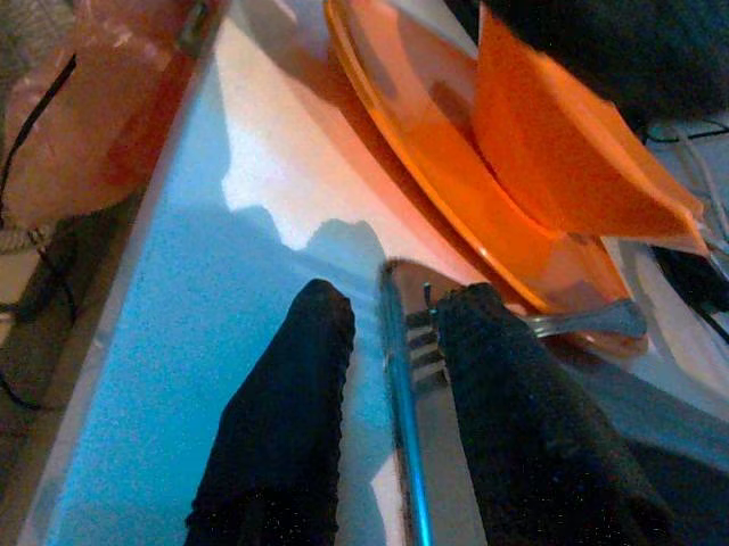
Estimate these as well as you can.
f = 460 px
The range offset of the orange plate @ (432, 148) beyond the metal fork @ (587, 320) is 3 centimeters.
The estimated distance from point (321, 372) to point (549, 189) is 19 centimeters.
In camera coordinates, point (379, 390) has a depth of 12 centimeters.
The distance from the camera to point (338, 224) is 15 centimeters.
